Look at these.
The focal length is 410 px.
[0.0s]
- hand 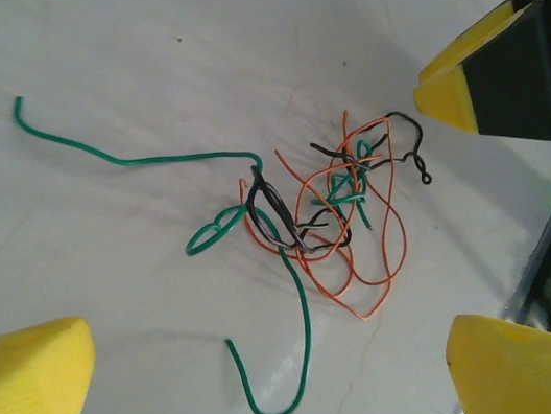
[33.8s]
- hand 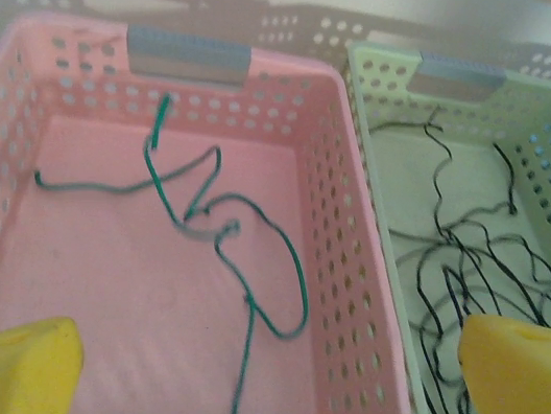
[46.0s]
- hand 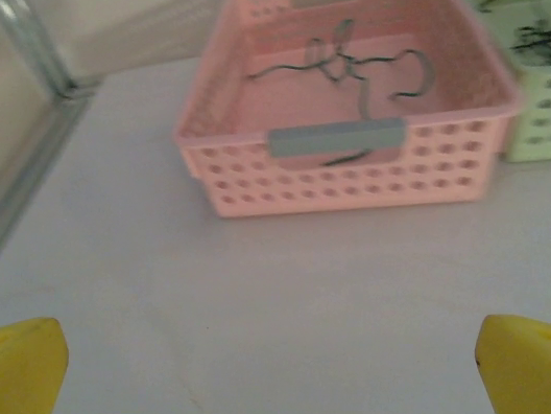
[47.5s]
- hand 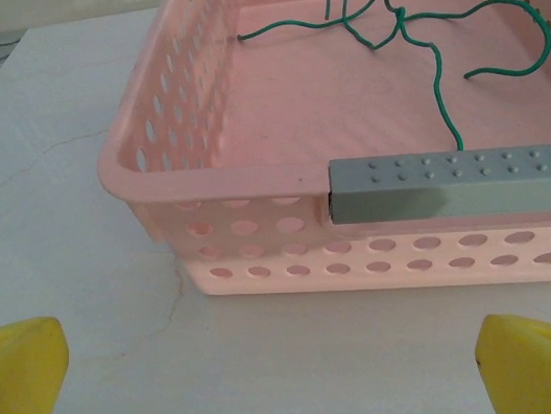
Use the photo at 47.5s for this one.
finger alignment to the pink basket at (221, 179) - 1.3 centimeters to the left / 2.7 centimeters up
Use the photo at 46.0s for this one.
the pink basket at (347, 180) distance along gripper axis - 17.6 centimeters
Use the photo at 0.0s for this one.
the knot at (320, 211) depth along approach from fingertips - 15.3 centimeters
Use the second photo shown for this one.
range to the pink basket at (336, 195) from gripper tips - 17.3 centimeters
